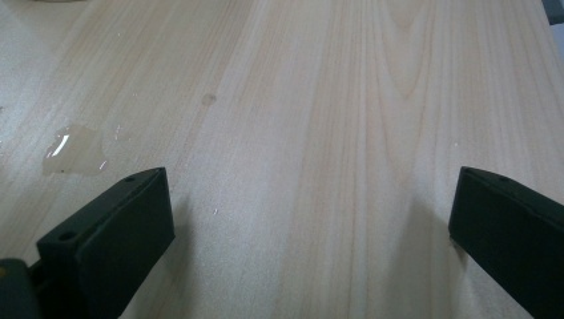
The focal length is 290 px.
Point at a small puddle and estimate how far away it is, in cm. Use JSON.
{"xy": [72, 150], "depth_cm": 10.9}
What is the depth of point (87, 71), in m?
0.128
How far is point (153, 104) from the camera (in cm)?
12.0
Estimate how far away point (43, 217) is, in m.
0.098
